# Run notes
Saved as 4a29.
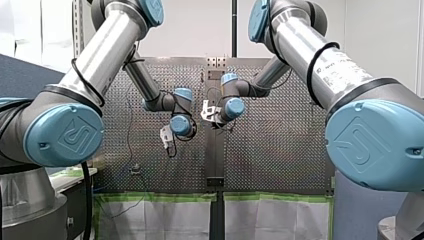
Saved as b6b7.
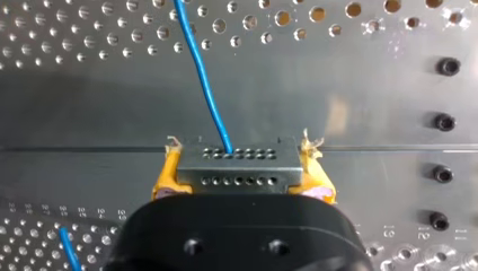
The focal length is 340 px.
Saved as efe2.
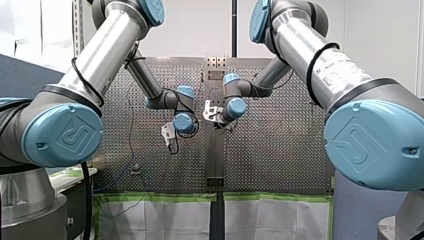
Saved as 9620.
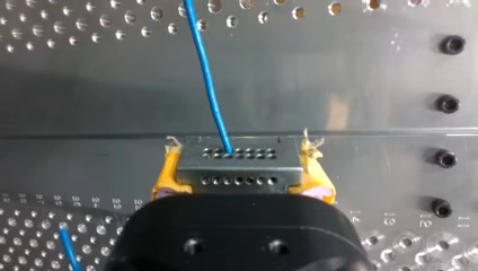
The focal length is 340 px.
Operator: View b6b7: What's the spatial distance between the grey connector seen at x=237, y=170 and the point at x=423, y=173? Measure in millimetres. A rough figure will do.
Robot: 163 mm.
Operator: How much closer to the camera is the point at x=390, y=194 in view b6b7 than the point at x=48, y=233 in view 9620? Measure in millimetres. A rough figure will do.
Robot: 76 mm.
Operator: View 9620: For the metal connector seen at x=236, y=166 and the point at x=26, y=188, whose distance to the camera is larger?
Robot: The point at x=26, y=188.
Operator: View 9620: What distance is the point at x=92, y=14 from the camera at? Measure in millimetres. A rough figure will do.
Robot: 243 mm.
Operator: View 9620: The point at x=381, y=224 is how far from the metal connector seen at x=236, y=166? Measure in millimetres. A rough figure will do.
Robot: 164 mm.
